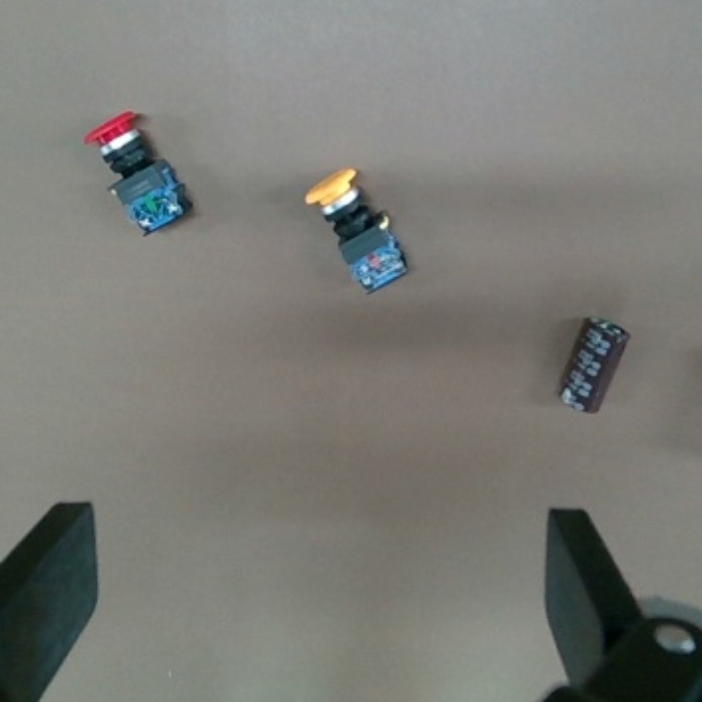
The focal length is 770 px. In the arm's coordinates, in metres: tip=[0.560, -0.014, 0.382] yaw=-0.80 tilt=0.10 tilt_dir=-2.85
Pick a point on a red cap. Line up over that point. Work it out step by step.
Red cap: pixel (120, 124)
Spot straight below the gripper: (382, 225)
Gap right in the picture ~ -0.171 m
Gap up in the picture ~ 0.069 m
Picture right, in the arm's axes = (cos(yaw), sin(yaw)) = (cos(-0.80), sin(-0.80)) = (0.697, -0.717)
Picture up, in the arm's axes = (-sin(yaw), cos(yaw)) = (0.717, 0.697)
Move = gap right * picture right + gap up * picture up = -0.171 * (0.697, -0.717) + 0.069 * (0.717, 0.697) = (-0.070, 0.171) m
Goal = tip + move = (0.560, -0.014) + (-0.070, 0.171) = (0.490, 0.157) m
Length of the move = sqrt((-0.070)**2 + 0.171**2) = 0.185 m
Already lined up (within 0.02 m)? 0.185 >= 0.02, so no
